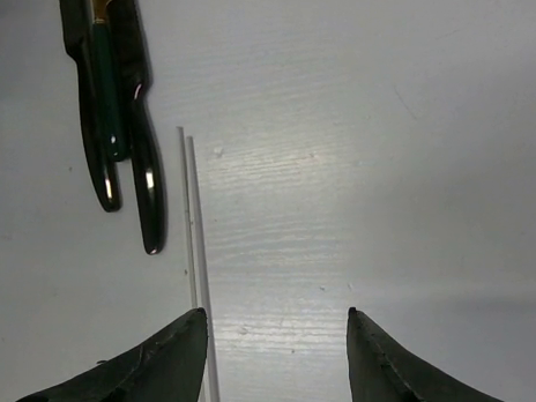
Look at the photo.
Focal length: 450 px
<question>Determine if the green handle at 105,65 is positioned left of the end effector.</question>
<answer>yes</answer>
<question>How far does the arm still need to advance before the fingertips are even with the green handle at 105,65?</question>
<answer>18.2 cm</answer>
